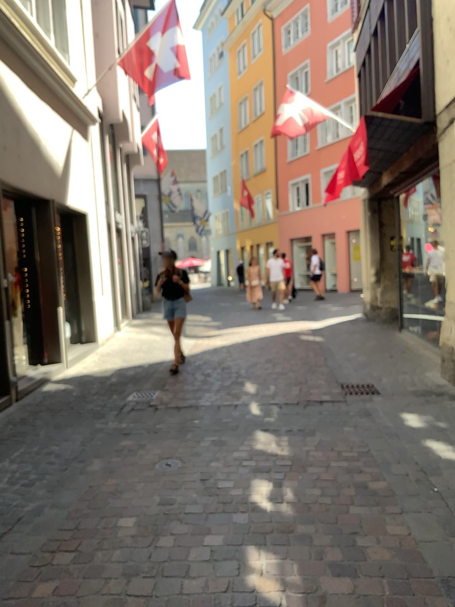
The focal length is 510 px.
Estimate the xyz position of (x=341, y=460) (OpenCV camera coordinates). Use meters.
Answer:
(0.77, 1.08, 3.51)

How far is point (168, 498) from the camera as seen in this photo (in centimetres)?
305

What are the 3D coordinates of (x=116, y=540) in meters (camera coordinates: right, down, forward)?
(-0.57, 1.21, 2.61)

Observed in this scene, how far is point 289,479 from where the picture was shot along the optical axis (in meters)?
3.23

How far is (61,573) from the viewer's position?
2.37 m

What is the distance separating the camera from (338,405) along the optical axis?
4879mm

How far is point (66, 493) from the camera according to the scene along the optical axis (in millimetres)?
3229

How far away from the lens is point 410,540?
250 centimetres

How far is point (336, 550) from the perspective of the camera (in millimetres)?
2418

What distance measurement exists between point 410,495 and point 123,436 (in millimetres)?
2304

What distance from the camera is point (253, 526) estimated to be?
2656 mm

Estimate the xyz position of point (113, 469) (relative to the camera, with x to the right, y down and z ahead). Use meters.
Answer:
(-0.79, 1.16, 3.56)

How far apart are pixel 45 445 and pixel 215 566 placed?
2.28m

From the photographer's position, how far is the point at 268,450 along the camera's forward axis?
3754 mm
